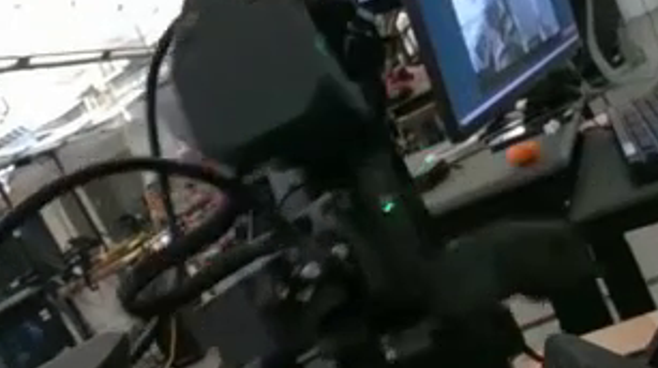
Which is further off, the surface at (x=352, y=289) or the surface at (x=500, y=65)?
The surface at (x=500, y=65).

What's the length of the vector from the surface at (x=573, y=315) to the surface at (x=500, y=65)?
15.7in.

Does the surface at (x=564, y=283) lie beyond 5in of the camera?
Yes.

